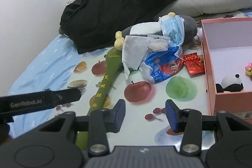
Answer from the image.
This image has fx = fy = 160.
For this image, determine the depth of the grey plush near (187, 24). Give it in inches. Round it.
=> Approximately 22 in
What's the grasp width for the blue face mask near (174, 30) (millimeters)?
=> Approximately 81 mm
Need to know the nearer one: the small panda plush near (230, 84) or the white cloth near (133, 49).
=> The small panda plush
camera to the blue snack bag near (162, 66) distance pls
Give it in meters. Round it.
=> Approximately 0.51 m
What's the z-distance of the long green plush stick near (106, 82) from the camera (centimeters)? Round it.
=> Approximately 49 cm
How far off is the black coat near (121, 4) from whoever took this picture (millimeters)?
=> Approximately 725 mm
